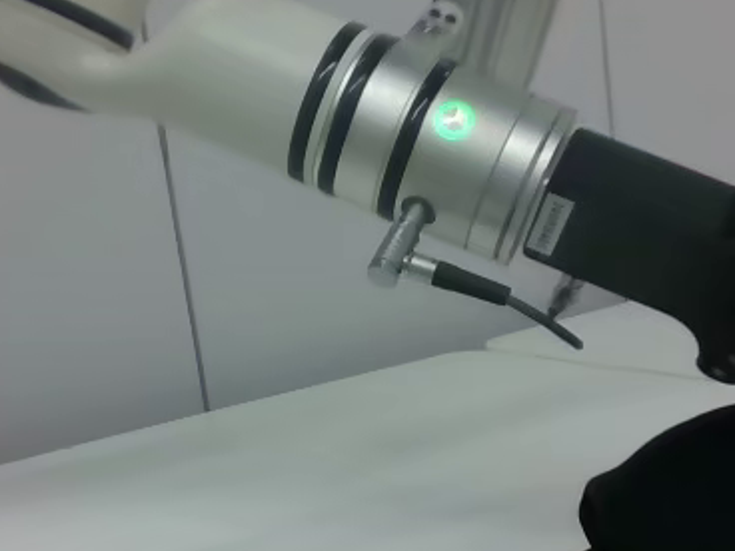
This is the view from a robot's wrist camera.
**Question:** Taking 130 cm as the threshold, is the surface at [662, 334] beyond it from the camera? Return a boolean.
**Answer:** False

